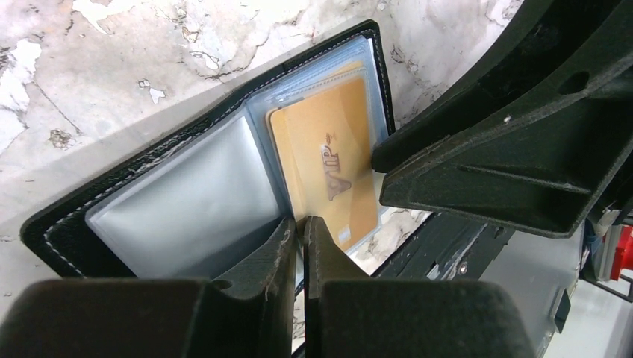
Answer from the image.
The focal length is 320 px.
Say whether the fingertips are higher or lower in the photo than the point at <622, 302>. Higher.
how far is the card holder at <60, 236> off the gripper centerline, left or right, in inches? Left: 2.8 inches.
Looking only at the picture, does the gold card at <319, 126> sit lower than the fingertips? No.
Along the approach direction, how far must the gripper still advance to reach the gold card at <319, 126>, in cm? 3.3 centimetres.
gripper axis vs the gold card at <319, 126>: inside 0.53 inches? No.
